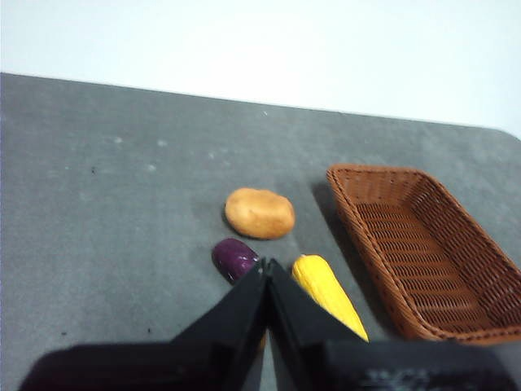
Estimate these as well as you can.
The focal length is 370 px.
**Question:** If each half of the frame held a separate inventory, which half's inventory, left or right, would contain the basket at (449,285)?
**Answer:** Right

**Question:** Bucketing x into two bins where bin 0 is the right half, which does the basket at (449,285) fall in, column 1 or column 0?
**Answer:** Column 0

